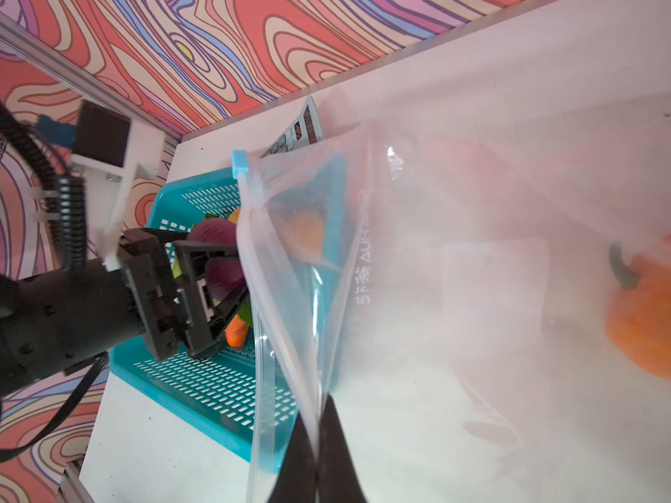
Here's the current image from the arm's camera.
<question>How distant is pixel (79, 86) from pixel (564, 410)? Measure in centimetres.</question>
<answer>89.7 cm</answer>
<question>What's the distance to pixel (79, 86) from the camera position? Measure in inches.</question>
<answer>22.0 in</answer>
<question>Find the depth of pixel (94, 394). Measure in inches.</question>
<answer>23.2 in</answer>
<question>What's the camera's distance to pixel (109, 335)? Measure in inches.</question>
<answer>6.6 in</answer>
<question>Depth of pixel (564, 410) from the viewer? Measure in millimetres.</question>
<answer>219 mm</answer>
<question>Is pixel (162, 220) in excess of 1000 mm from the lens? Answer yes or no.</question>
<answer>no</answer>
